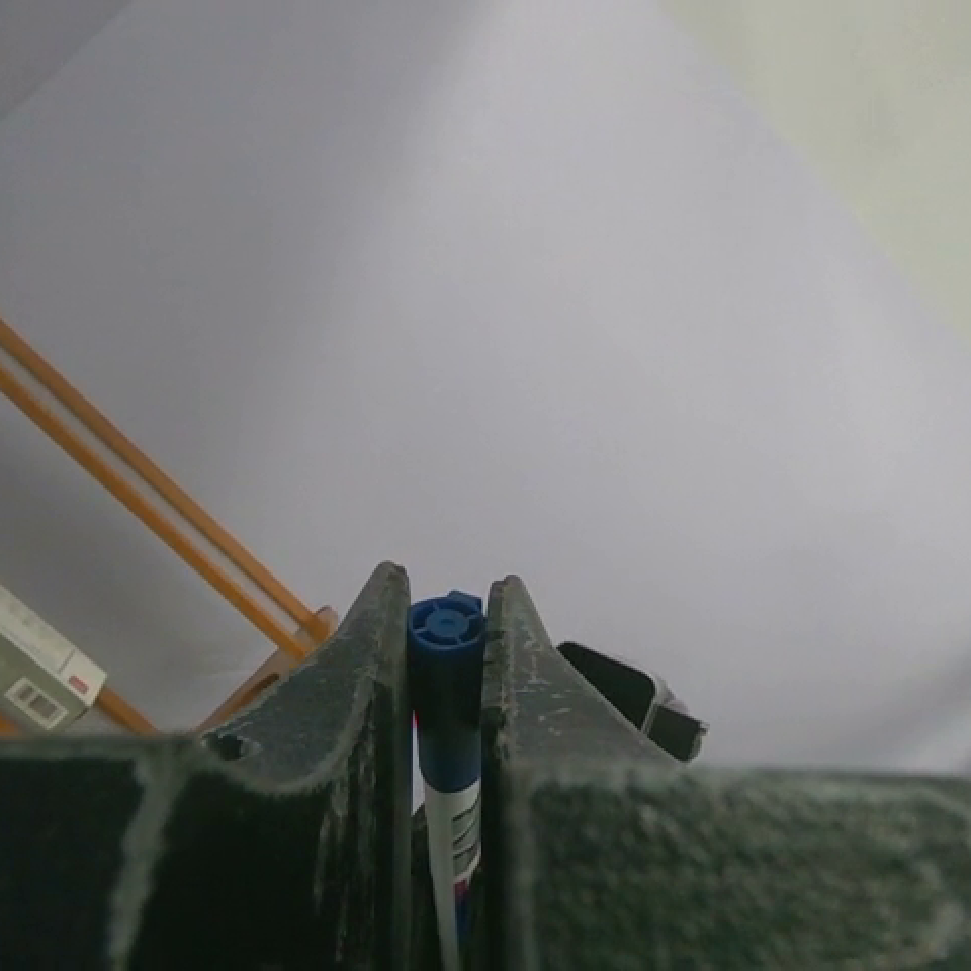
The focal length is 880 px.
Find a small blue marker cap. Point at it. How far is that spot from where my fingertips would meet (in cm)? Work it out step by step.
Where the fingertips would meet: at (461, 593), depth ≈ 14.9 cm
Small blue marker cap: at (444, 626), depth ≈ 12.1 cm
Forward = object depth - fingertip depth = 12.1 - 14.9 = -2.8 cm
Right of the fingertips ≈ -0.1 cm
Down from the fingertips ≈ 0.1 cm
Distance = sqrt(forward^2 + right^2 + down^2) = sqrt((-2.8)^2 + (-0.1)^2 + 0.1^2) = 2.8 cm
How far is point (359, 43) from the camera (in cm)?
74.5
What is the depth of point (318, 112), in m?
0.739
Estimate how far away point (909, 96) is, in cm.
80.3
